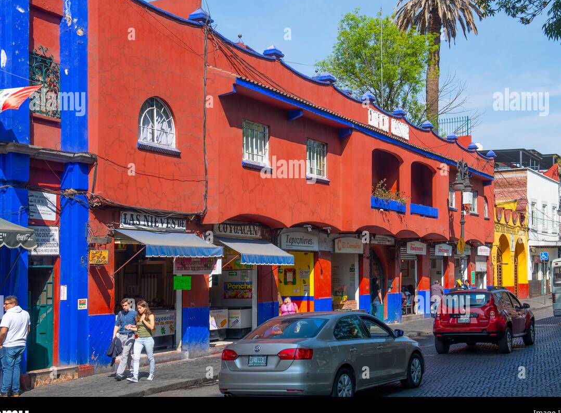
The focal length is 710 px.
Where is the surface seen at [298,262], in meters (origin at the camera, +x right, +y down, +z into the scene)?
(0.60, 1.85, 23.61)

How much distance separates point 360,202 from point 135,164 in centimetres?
1067

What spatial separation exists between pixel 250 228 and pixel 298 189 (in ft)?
7.46

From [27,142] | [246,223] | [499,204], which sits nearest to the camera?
[27,142]

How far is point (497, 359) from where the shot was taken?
1696cm

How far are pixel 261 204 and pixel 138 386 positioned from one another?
771cm

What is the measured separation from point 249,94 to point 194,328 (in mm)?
6530

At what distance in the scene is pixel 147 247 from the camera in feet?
50.7

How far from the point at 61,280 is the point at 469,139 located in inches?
1145

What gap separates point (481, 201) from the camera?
39722 mm

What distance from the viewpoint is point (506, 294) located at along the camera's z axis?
19.1 m

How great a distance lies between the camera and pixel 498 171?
50.0 meters

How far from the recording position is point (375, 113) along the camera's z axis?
90.4 feet

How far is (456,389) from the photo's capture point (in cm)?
1234

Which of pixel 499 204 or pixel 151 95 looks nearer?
pixel 151 95

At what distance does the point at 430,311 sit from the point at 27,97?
77.3ft

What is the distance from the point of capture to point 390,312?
1161 inches

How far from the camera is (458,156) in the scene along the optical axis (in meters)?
36.3

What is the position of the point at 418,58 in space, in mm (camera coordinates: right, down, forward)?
(7681, -8248, 39281)

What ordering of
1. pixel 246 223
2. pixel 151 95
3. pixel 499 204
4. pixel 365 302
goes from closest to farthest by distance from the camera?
pixel 151 95
pixel 246 223
pixel 365 302
pixel 499 204

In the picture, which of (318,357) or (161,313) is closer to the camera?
(318,357)

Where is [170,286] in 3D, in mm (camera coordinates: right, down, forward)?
(-2836, 2060, 18399)

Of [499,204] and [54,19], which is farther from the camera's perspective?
[499,204]
